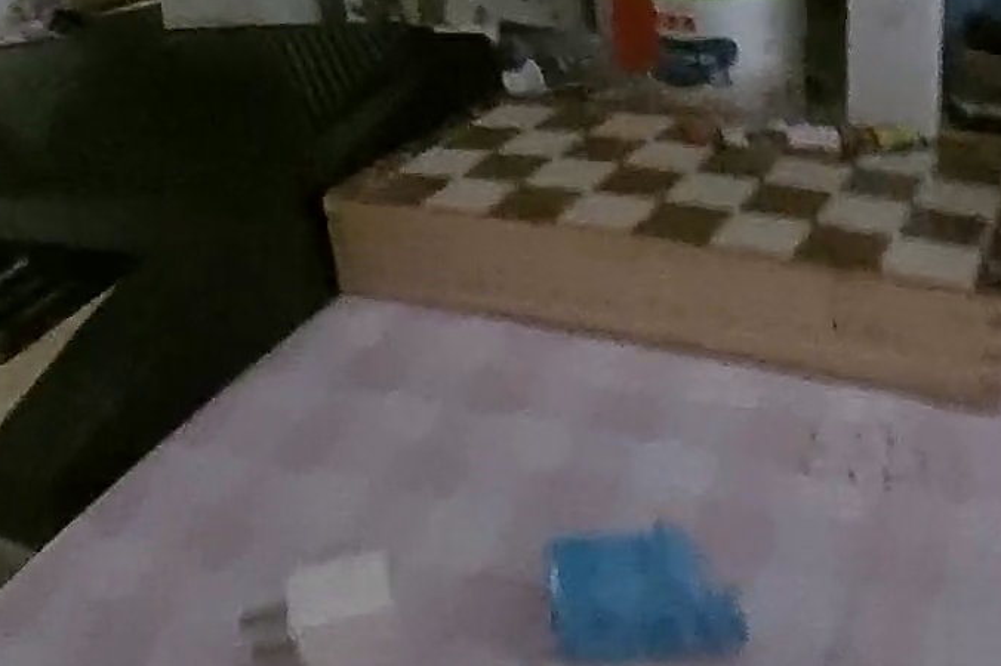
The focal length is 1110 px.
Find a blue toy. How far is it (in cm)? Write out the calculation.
Pixel: (640, 595)
Edge pixels: (546, 600), (731, 589)
Span in pixels = sqrt((731 - 546)^2 + (600 - 589)^2) = 185 px
Real span: about 4.8 cm
Depth = focal length * real span / span in pixels = 1110 * 4.8 / 185 = 28.8 cm
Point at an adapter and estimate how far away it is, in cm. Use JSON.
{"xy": [332, 614], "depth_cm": 27.8}
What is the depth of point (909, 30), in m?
0.44
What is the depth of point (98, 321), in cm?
41.6
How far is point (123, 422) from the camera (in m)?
0.39
